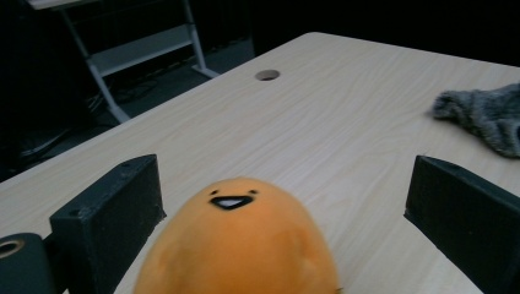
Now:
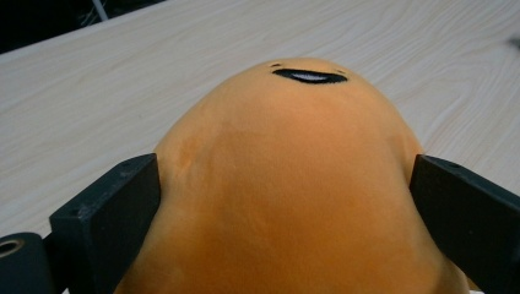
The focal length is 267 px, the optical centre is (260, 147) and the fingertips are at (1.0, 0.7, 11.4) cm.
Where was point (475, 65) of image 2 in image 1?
[400, 137]
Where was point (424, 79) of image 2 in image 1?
[361, 153]
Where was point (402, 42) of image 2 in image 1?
[345, 122]
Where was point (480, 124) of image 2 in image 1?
[400, 188]
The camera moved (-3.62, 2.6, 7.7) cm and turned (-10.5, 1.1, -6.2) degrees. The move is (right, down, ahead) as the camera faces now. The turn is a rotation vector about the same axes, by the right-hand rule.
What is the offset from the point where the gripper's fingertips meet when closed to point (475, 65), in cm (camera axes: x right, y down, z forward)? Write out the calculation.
In image 1: (400, 137)
Lens distortion: small
Without the rotation = (400, 137) rotated by (10.5, -1.1, 6.2) degrees = (399, 103)
Shift in x = 399 − 475 = -76 px
Pixels from centre = 399 − 260 = 139 px
Depth = (focal length × move right − pixels from centre × move ahead) / shift = (267 × (-3.62) − 139 × 7.7) / (-76) = (-966.54 − 1070.3) / (-76) = -2036.84 / (-76) = 26.8 cm
Right of the camera ≈ 21.8 cm
Down from the camera ≈ -8.3 cm
Offset = (right, down, depth) − fingertips = (21.8, -8.3, 26.8) − (1.0, 0.7, 11.4) = (20.8, -9.0, 15.4) cm
If I closed now, would that point be between the fingertips? no
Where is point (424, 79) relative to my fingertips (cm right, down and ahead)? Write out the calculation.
In image 1: (361, 153)
Lens distortion: small
Without the rotation = (361, 153) rotated by (10.5, -1.1, 6.2) degrees = (357, 115)
Shift in x = 357 − 424 = -67 px
Pixels from centre = 357 − 260 = 97 px
Depth = (focal length × move right − pixels from centre × move ahead) / shift = (267 × (-3.62) − 97 × 7.7) / (-67) = (-966.54 − 746.9) / (-67) = -1713.44 / (-67) = 25.6 cm
Right of the camera ≈ 16.0 cm
Down from the camera ≈ -6.6 cm
Offset = (right, down, depth) − fingertips = (16.0, -6.6, 25.6) − (1.0, 0.7, 11.4) = (15.0, -7.3, 14.2) cm
If I closed now, would that point be between the fingertips? no
